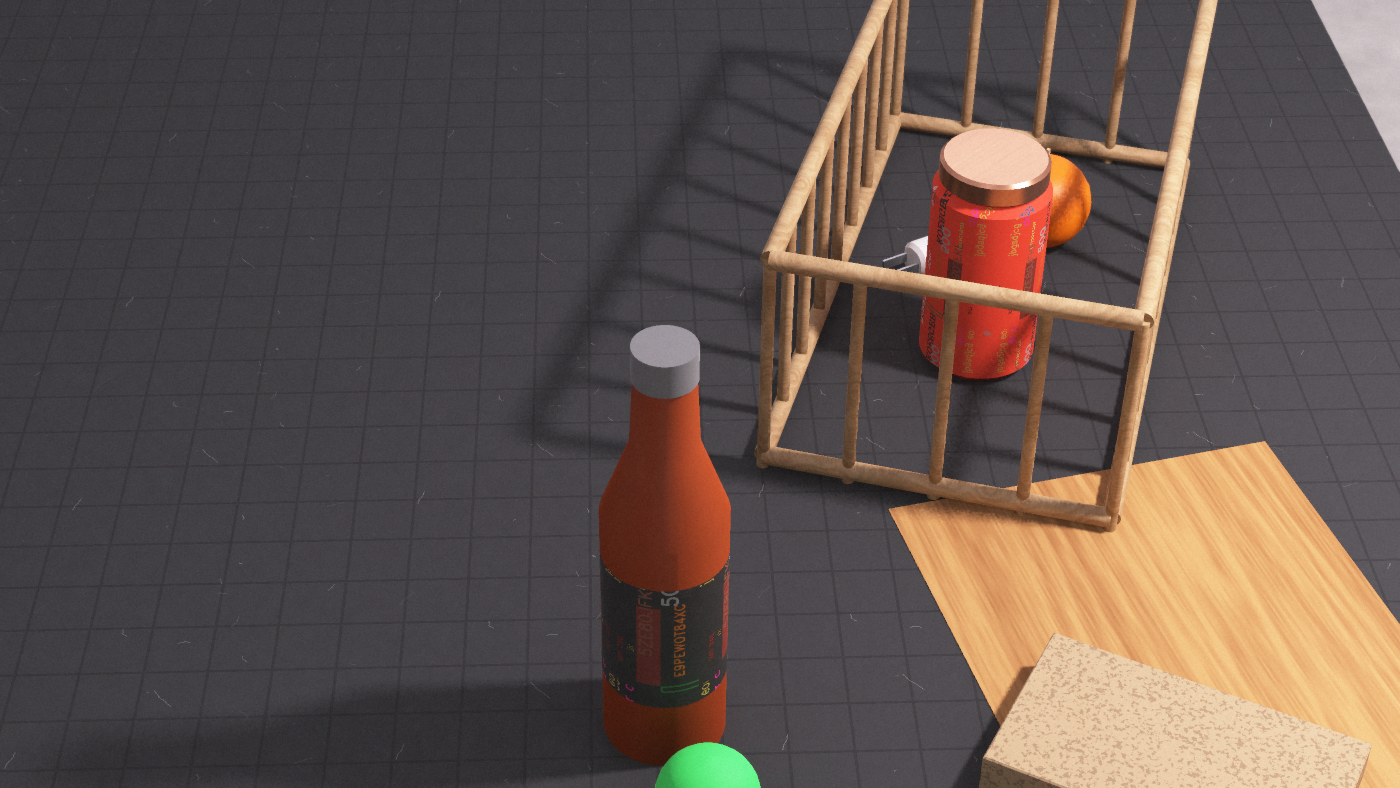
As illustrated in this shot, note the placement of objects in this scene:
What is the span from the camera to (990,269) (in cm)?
127.6

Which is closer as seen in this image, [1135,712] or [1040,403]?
[1135,712]

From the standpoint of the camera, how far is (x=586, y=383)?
4.354 ft

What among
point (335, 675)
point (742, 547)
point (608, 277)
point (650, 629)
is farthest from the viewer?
point (608, 277)

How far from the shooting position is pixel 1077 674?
1.11m

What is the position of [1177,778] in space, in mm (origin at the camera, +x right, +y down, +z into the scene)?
(222, 179, 1060)

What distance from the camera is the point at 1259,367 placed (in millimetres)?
1346

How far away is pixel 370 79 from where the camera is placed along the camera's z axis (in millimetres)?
1593

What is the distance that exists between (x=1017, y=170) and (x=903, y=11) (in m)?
0.27

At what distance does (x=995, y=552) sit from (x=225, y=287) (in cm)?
50.7

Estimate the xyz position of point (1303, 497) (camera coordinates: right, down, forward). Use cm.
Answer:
(33.2, 5.7, 125.4)

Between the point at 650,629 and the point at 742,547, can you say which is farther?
the point at 742,547

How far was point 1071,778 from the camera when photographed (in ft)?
3.48

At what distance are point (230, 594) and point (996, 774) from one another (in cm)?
40.7

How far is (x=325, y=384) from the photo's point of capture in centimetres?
132.4

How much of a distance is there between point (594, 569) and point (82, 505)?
0.932 feet

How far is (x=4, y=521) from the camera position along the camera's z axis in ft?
4.03
